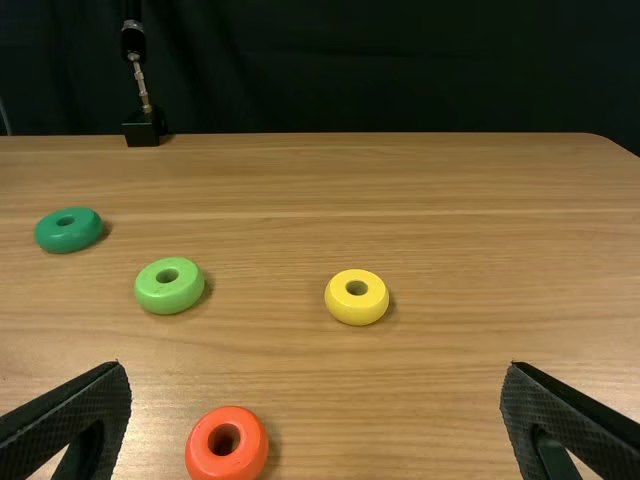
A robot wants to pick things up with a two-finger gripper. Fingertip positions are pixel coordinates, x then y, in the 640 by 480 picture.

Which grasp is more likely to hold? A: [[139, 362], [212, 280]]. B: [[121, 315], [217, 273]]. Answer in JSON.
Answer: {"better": "B", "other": "slips"}

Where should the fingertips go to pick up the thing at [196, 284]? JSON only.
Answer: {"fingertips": [[124, 306], [216, 277]]}

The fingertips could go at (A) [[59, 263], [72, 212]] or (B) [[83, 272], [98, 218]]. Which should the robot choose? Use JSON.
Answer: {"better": "A", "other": "slips"}

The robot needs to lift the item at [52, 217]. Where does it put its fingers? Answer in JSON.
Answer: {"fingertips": [[26, 250], [113, 221]]}

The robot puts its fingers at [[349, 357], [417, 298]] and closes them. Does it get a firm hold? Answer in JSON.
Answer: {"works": false, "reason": "slips"}

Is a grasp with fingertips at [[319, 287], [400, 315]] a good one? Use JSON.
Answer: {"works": true}

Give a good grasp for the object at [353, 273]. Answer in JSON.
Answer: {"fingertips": [[312, 299], [400, 309]]}

